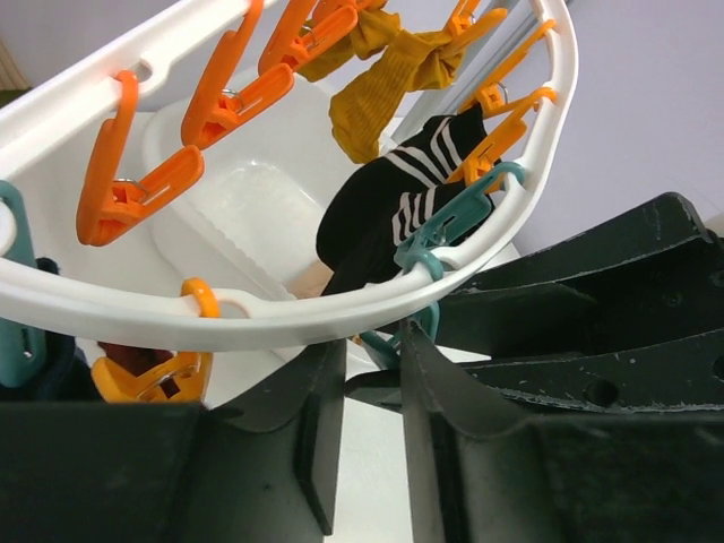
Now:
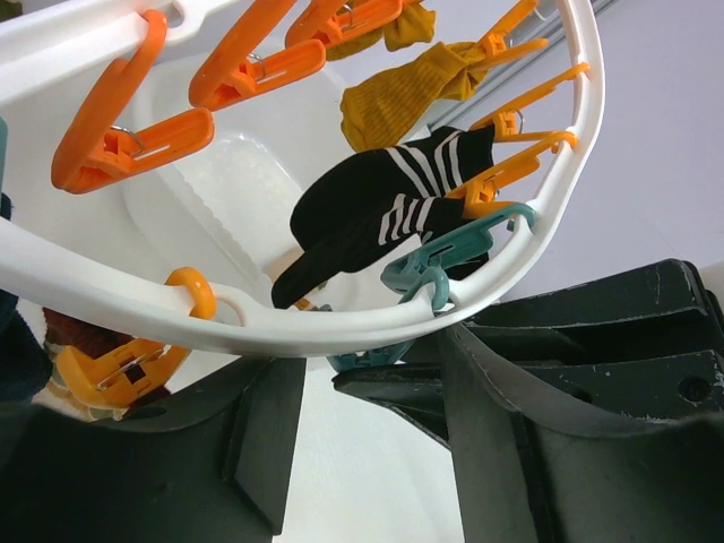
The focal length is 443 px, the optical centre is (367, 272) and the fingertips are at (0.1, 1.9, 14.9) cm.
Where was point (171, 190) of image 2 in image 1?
[187, 224]
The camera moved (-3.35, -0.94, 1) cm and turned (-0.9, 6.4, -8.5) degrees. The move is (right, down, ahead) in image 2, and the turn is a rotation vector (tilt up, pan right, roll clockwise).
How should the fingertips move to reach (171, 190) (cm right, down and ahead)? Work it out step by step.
In image 1: (187, 224)
Lens distortion: small
With the camera's turn undone = (187, 224) rotated by (0.9, -6.4, 8.5) degrees = (136, 183)
Parallax in x = 136 - 171 = -35 px
Pixels from centre = 136 - 367 = -231 px
Depth = (focal length * move right - pixels from centre * move ahead) / parallax = (443 * (-3.35) - (-231) * 1) / (-35) = (-1484.05 - (-231)) / (-35) = -1253.05 / (-35) = 35.8 cm
Right of the camera: about -16.0 cm
Down from the camera: about -6.6 cm
From the fingertips = (right, down, depth) - fingertips = (-16.0, -6.6, 35.8) - (0.1, 1.9, 14.9) = (-16.1, -8.5, 20.9) cm
Would the fingertips close on that exact spot? no
